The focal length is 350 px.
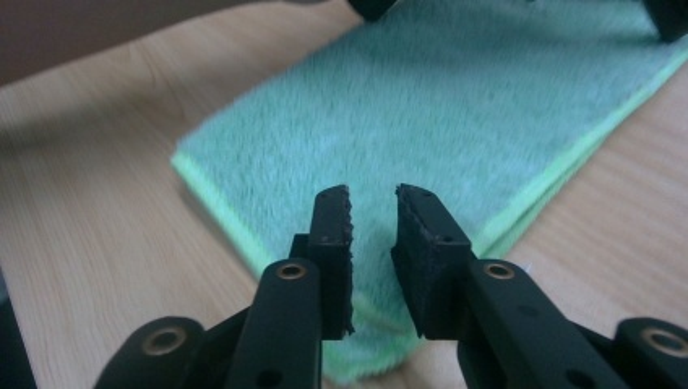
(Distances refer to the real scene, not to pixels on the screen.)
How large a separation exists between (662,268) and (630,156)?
46 millimetres

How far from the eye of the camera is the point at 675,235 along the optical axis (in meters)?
0.12

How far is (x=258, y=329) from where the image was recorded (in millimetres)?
53

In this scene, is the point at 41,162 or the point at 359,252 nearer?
the point at 359,252

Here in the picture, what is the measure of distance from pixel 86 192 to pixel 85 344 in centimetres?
7.4

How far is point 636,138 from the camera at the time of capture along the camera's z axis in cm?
14.1

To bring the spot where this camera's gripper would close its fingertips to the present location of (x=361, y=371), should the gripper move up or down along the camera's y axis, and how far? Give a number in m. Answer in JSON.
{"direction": "down", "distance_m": 0.041}

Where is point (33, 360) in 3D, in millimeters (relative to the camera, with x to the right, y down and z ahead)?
(-110, 59, 124)

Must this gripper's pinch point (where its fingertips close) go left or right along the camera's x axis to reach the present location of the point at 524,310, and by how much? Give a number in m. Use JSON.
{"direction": "right", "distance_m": 0.020}

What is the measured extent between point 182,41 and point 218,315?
0.18 m

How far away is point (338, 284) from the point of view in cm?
7.4

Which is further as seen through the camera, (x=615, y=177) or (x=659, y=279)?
(x=615, y=177)

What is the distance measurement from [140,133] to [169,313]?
0.337 feet

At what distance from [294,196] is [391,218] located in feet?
0.14

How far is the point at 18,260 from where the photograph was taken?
5.87 inches

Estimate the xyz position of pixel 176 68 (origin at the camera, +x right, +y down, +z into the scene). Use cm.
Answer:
(-10.0, -7.5, 21.0)

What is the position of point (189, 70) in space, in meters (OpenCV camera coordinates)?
(-0.091, -0.073, 0.207)

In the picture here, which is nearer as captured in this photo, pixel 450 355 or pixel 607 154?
pixel 450 355

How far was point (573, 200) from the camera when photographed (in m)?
0.13

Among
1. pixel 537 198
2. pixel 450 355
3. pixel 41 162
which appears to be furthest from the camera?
pixel 41 162

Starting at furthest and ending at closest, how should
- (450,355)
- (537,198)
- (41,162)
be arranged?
(41,162), (537,198), (450,355)

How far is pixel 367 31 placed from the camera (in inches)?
7.44

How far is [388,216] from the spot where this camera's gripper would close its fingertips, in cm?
0.8

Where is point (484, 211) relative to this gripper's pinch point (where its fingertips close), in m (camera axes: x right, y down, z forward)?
(0.041, 0.000, 0.012)

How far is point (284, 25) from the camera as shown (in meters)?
0.22

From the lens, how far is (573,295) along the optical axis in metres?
0.11

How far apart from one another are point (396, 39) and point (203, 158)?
11.5cm
